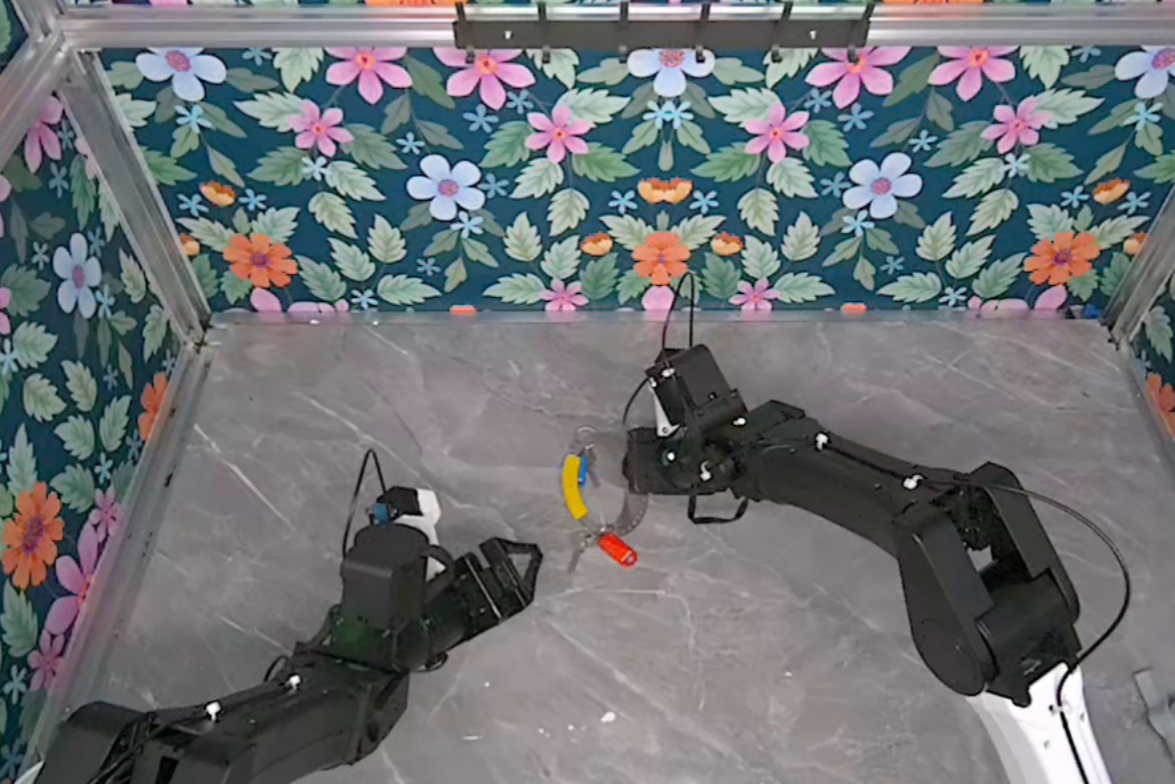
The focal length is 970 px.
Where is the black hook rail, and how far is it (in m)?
(705, 35), 0.934 m
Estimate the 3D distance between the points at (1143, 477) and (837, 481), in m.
0.577
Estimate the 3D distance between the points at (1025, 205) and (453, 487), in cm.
74.0
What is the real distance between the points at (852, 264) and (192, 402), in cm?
82.4
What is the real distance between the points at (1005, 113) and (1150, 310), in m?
0.364
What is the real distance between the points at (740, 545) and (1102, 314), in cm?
60.9
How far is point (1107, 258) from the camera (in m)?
1.209
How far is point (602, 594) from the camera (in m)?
0.990
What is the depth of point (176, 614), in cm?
98.1
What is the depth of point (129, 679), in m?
0.929
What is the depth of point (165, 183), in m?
1.111
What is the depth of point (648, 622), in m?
0.979
